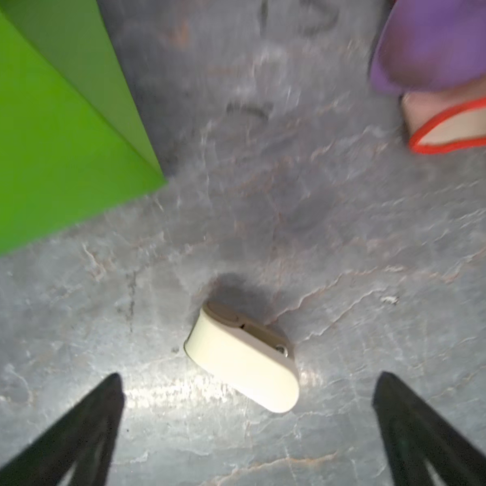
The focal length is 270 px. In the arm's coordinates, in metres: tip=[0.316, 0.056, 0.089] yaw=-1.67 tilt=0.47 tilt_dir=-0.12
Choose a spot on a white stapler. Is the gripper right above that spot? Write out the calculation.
White stapler: pixel (231, 346)
Where the gripper would land: (249, 336)
Error right in the image ≈ -0.009 m
Error up in the image ≈ -0.004 m
Image right, in the arm's axes = (cos(yaw), sin(yaw)) = (cos(-1.67), sin(-1.67)) = (-0.099, -0.995)
Image up, in the arm's axes = (-sin(yaw), cos(yaw)) = (0.995, -0.099)
Move = error right · image right + error up · image up = -0.009 · (-0.099, -0.995) + (-0.004) · (0.995, -0.099) = (-0.003, 0.009) m
Goal = tip + move = (0.316, 0.056) + (-0.003, 0.009) = (0.313, 0.065) m
Length of the move = √((-0.003)² + 0.009²) = 0.009 m
Lined up (within 0.02 m)? 0.009 < 0.02, so yes
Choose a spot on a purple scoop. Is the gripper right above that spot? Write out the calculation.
Purple scoop: pixel (445, 41)
Where the gripper would land: (249, 336)
Error right in the image ≈ 0.113 m
Error up in the image ≈ 0.159 m
Image right, in the arm's axes = (cos(yaw), sin(yaw)) = (cos(-1.67), sin(-1.67)) = (-0.099, -0.995)
Image up, in the arm's axes = (-sin(yaw), cos(yaw)) = (0.995, -0.099)
Move = error right · image right + error up · image up = 0.113 · (-0.099, -0.995) + 0.159 · (0.995, -0.099) = (0.147, -0.128) m
Goal = tip + move = (0.316, 0.056) + (0.147, -0.128) = (0.463, -0.072) m
Length of the move = √(0.147² + (-0.128)²) = 0.195 m
Lined up (within 0.02 m)? 0.195 ≥ 0.02, so no
